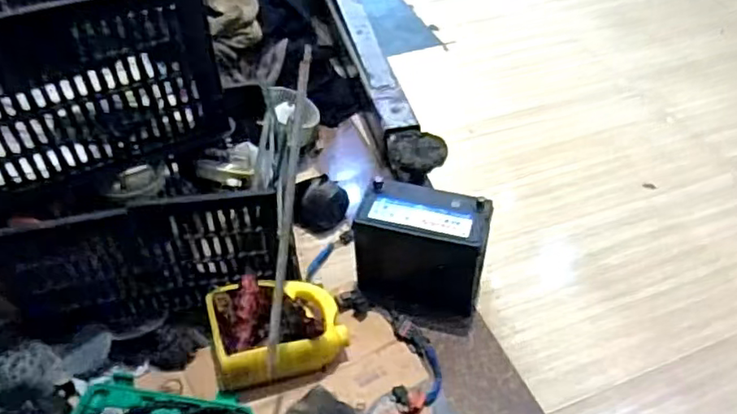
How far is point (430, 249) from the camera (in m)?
1.070
